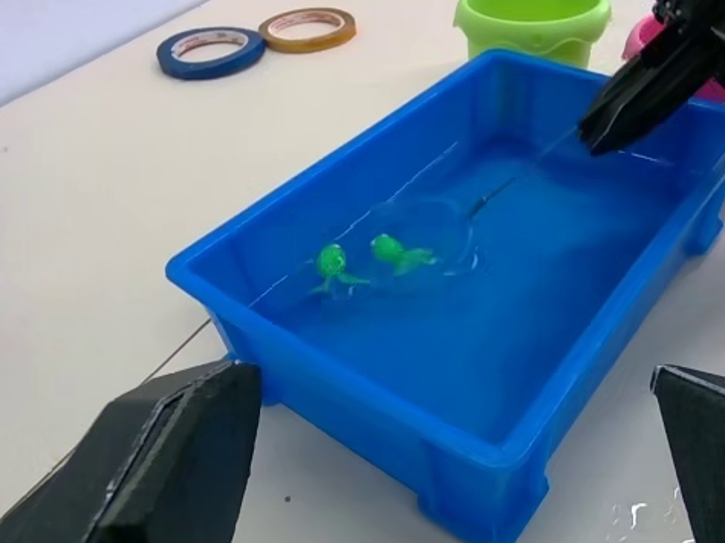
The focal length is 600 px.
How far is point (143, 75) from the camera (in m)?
0.550
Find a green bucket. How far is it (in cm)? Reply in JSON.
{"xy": [568, 26], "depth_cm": 37.6}
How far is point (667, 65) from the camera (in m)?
0.255
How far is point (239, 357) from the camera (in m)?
0.258
